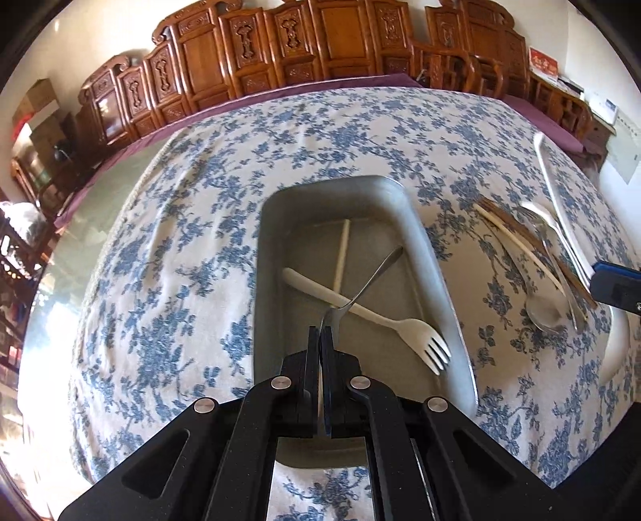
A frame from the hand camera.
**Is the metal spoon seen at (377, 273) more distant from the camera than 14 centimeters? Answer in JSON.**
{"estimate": true}

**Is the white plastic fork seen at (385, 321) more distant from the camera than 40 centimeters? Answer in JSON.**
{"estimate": false}

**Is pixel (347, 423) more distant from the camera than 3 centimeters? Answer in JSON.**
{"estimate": true}

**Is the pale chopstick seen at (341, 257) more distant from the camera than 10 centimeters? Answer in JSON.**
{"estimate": true}

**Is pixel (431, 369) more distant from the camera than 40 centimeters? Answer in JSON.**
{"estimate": false}

